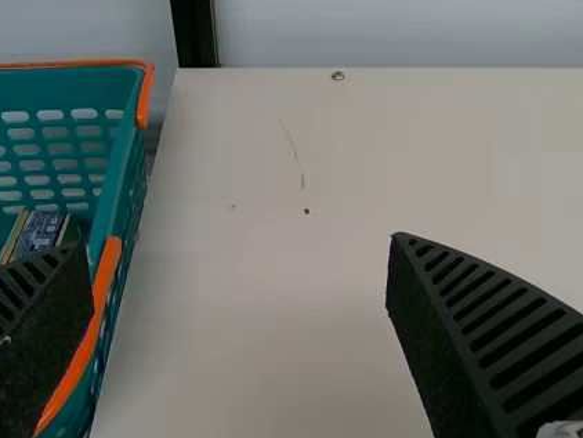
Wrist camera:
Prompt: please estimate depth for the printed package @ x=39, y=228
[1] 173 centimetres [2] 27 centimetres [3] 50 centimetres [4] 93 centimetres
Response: [3] 50 centimetres

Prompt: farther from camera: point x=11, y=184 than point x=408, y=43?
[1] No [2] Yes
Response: [1] No

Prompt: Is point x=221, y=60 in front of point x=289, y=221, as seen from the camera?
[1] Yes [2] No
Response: [2] No

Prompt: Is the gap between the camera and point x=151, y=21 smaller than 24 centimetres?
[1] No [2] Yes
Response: [1] No

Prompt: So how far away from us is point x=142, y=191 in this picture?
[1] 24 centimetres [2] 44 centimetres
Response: [2] 44 centimetres

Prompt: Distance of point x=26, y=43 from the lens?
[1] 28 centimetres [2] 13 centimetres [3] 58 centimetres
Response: [3] 58 centimetres

